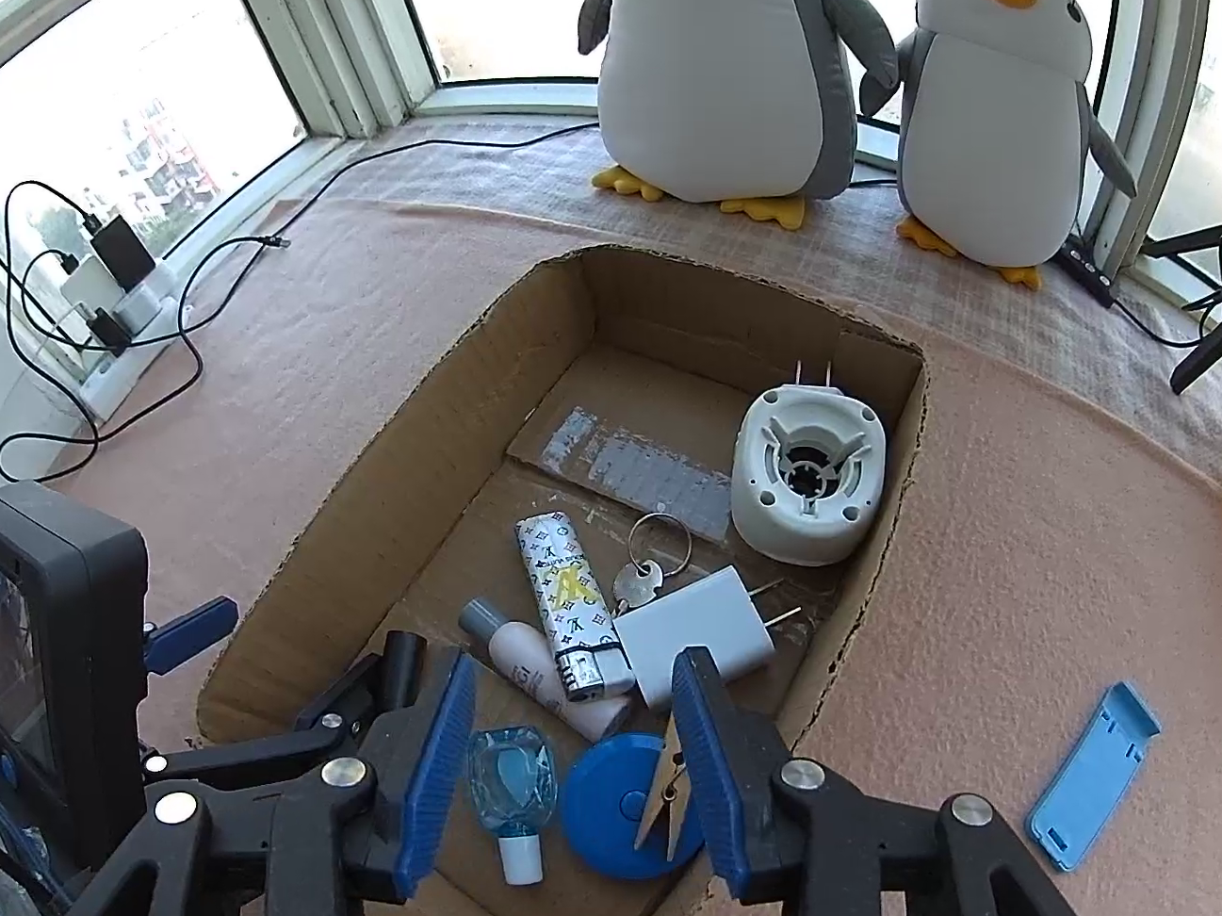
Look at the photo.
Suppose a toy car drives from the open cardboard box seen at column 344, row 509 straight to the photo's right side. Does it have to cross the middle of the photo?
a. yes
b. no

a.

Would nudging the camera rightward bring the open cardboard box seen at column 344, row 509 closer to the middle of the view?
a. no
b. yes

a.

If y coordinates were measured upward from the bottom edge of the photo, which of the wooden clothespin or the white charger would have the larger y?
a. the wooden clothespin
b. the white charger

b.

